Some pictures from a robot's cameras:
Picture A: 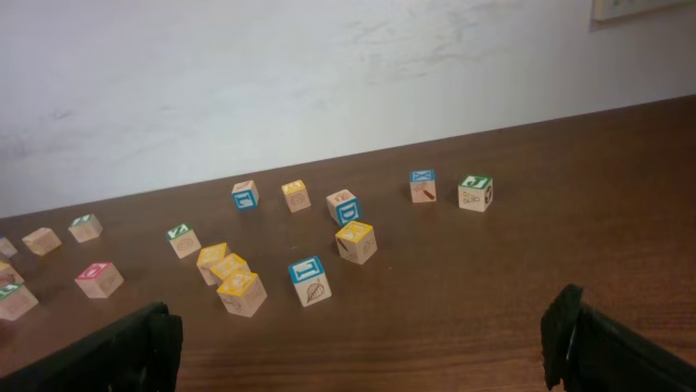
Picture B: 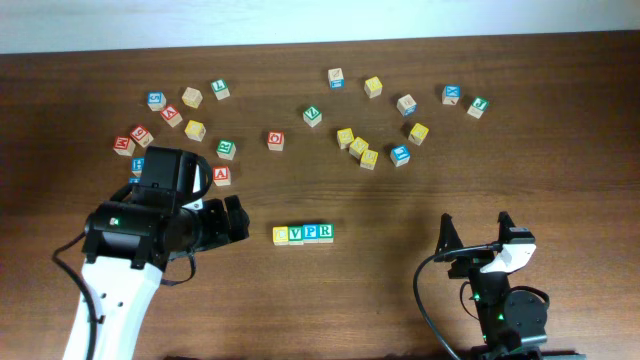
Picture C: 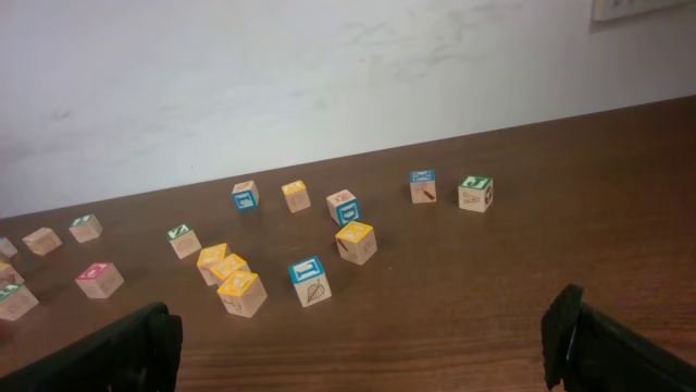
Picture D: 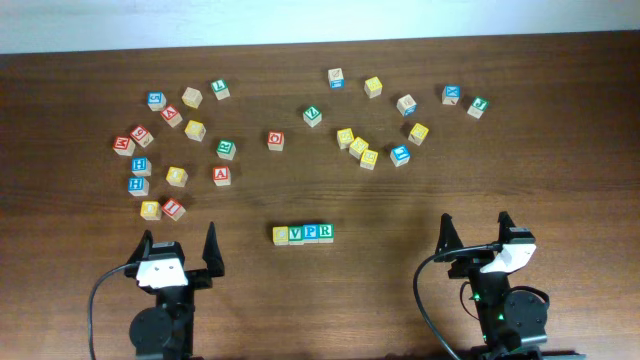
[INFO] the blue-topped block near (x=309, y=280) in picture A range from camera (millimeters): 327
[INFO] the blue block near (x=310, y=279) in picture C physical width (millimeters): 30
